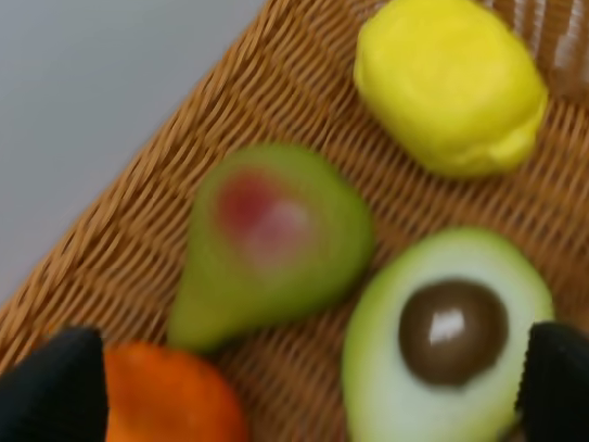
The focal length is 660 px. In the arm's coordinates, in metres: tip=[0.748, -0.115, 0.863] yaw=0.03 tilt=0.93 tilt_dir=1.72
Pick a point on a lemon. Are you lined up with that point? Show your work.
Lemon: pixel (449, 83)
Spot straight below the gripper: (359, 427)
Offset right in the image ≈ 0.039 m
Offset up in the image ≈ 0.105 m
Image right, in the arm's axes = (cos(yaw), sin(yaw)) = (cos(0.03), sin(0.03)) = (1.000, 0.030)
Image up, in the arm's axes = (-sin(yaw), cos(yaw)) = (-0.030, 1.000)
Move = offset right × image right + offset up × image up = 0.039 × (1.000, 0.030) + 0.105 × (-0.030, 1.000) = (0.036, 0.106) m
Goal = tip + move = (0.748, -0.115) + (0.036, 0.106) = (0.784, -0.009) m
Length of the move = √(0.036² + 0.106²) = 0.112 m
Lined up (within 0.02 m)? 0.112 ≥ 0.02, so no
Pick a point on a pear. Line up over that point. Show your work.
Pear: pixel (271, 240)
Spot straight below the gripper: (359, 427)
Offset right in the image ≈ -0.022 m
Offset up in the image ≈ 0.054 m
Image right, in the arm's axes = (cos(yaw), sin(yaw)) = (cos(0.03), sin(0.03)) = (1.000, 0.030)
Image up, in the arm's axes = (-sin(yaw), cos(yaw)) = (-0.030, 1.000)
Move = offset right × image right + offset up × image up = -0.022 × (1.000, 0.030) + 0.054 × (-0.030, 1.000) = (-0.024, 0.053) m
Goal = tip + move = (0.748, -0.115) + (-0.024, 0.053) = (0.724, -0.062) m
Length of the move = √((-0.024)² + 0.053²) = 0.058 m
Lined up before the move (within 0.02 m)? 0.058 ≥ 0.02, so no
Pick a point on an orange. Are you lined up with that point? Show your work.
Orange: pixel (167, 399)
Spot straight below the gripper: (359, 427)
Offset right in the image ≈ -0.061 m
Offset up in the image ≈ 0.011 m
Image right, in the arm's axes = (cos(yaw), sin(yaw)) = (cos(0.03), sin(0.03)) = (1.000, 0.030)
Image up, in the arm's axes = (-sin(yaw), cos(yaw)) = (-0.030, 1.000)
Move = offset right × image right + offset up × image up = -0.061 × (1.000, 0.030) + 0.011 × (-0.030, 1.000) = (-0.061, 0.009) m
Goal = tip + move = (0.748, -0.115) + (-0.061, 0.009) = (0.687, -0.106) m
Length of the move = √((-0.061)² + 0.009²) = 0.062 m
Lined up (within 0.02 m)? 0.062 ≥ 0.02, so no
